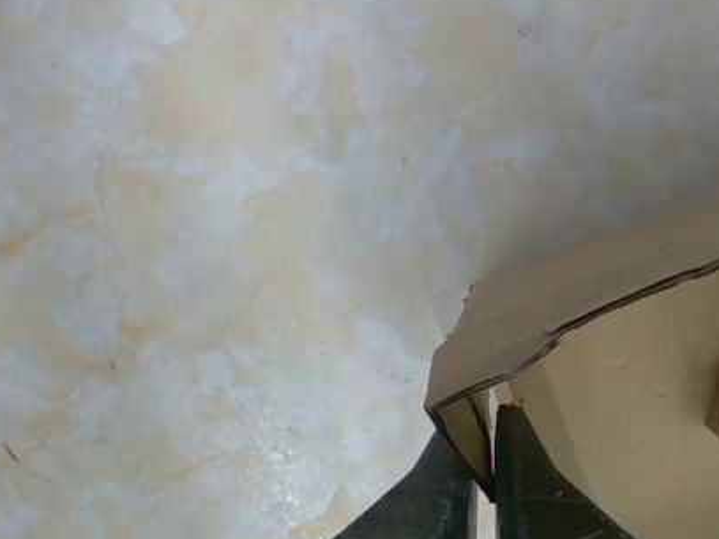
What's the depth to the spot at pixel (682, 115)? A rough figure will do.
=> about 27cm
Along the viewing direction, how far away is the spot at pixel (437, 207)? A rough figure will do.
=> about 29cm
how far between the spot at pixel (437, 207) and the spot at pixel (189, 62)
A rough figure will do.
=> about 11cm
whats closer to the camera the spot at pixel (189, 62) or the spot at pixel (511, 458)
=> the spot at pixel (511, 458)
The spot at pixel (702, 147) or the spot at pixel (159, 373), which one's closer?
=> the spot at pixel (702, 147)
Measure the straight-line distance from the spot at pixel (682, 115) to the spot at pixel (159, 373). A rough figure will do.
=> about 22cm
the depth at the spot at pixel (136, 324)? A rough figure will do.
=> about 31cm
